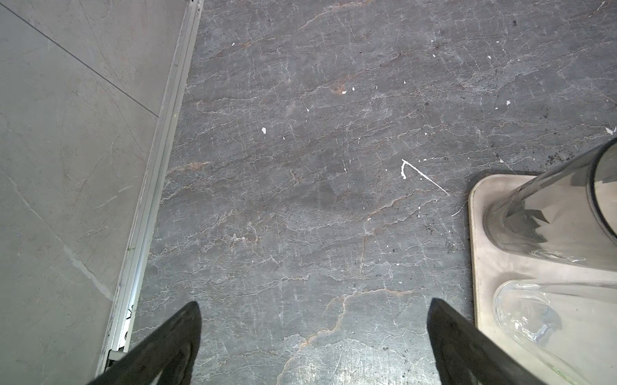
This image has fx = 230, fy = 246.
* **distance from camera to point (241, 341):** 11.1 in
* **farther item, point (180, 88) vs point (415, 167):** Point (180, 88)
* **distance camera to point (159, 147):** 15.6 in
* **point (273, 120) distance from viewpoint:** 13.5 in
